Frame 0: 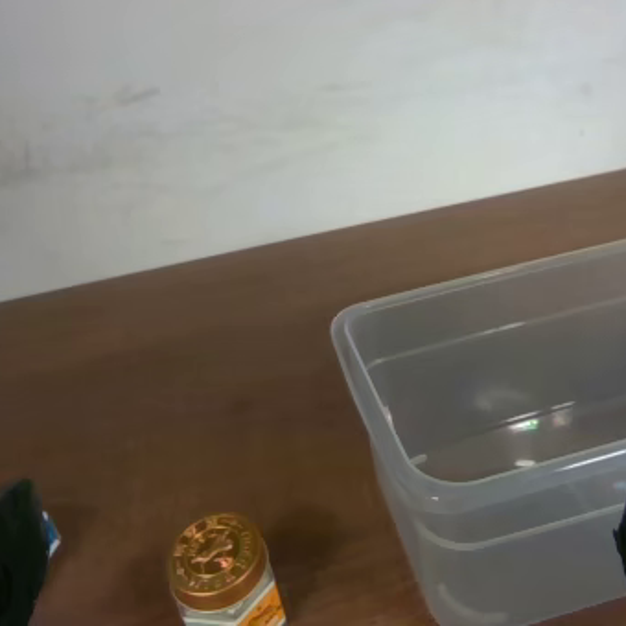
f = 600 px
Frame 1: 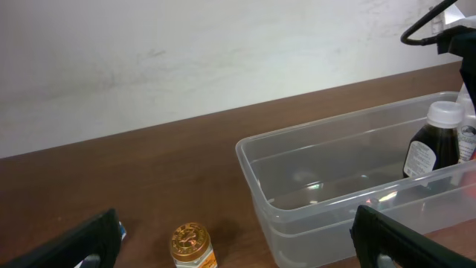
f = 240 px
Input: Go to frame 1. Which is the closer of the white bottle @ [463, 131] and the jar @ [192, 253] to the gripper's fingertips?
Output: the jar
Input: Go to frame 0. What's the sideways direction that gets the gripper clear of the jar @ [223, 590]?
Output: right
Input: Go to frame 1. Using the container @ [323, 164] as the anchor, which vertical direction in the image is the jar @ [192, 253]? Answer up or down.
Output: down
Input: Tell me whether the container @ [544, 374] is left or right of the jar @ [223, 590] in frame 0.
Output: right
